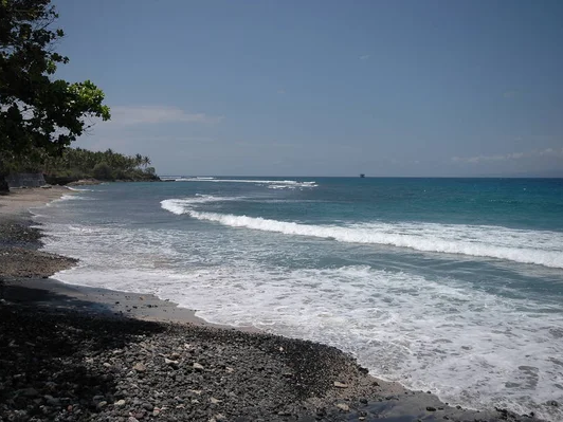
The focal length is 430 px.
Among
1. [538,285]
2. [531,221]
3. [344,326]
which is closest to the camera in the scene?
[344,326]

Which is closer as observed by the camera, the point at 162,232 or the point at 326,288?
the point at 326,288

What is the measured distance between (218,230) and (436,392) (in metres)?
21.5

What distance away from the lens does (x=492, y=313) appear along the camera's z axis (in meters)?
10.3

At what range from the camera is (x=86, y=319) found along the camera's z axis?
7771 mm

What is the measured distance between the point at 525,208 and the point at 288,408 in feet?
155

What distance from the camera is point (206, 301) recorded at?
10.5m

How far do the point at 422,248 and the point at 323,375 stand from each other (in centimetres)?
1549

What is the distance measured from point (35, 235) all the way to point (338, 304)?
15.7m

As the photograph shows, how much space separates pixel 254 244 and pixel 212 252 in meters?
3.13

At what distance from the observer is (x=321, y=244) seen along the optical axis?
21371 mm

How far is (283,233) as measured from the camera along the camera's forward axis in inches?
1029

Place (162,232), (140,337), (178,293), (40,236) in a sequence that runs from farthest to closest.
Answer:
(162,232), (40,236), (178,293), (140,337)

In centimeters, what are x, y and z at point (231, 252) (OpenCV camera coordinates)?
(-215, 176, 1843)

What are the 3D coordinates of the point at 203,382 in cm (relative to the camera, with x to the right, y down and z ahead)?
(-102, 225, 566)

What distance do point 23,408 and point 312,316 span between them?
613 centimetres

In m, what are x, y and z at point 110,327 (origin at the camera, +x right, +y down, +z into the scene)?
(-2.97, 2.02, 7.46)

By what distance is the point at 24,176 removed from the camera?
247 feet

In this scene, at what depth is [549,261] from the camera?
17133 mm

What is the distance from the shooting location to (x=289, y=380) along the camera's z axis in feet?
19.9

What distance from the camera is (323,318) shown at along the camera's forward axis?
30.8ft

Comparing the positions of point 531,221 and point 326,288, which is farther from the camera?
point 531,221

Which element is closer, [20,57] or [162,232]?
[20,57]
